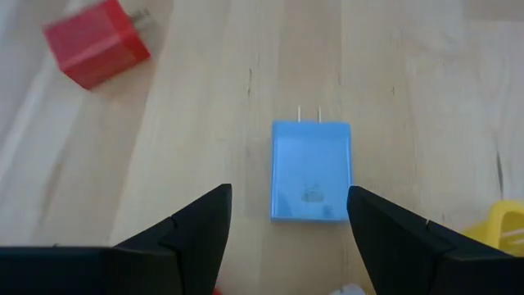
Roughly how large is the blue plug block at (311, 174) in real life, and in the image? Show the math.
Physical span ≈ 5.7 cm
Opposite edges: (310, 221), (313, 121)
Span in the image = √((313 − 310)² + (221 − 121)²) = 100 px
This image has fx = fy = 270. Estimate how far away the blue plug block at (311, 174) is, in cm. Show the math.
Distance = focal length × physical span ÷ span in the image = 270 × 5.7 ÷ 100 = 15.4 cm
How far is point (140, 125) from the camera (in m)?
0.19
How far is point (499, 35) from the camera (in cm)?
19.9
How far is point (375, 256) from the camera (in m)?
0.08
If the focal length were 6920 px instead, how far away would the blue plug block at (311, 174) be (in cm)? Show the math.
Distance = focal length × physical span ÷ span in the image = 6920 × 5.7 ÷ 100 = 394.4 cm
